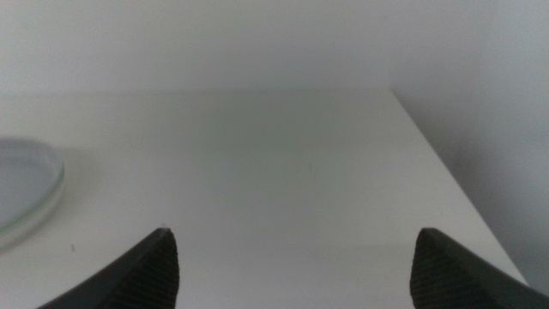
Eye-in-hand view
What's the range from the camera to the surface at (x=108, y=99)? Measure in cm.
about 55.8 cm

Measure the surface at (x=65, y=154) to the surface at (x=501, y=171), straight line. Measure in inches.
about 23.1 in

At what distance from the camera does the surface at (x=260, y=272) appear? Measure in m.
about 0.315 m

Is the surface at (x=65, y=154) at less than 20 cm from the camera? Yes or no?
no

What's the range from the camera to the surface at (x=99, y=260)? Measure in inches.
about 12.6 in

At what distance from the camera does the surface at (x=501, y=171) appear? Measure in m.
about 0.573 m

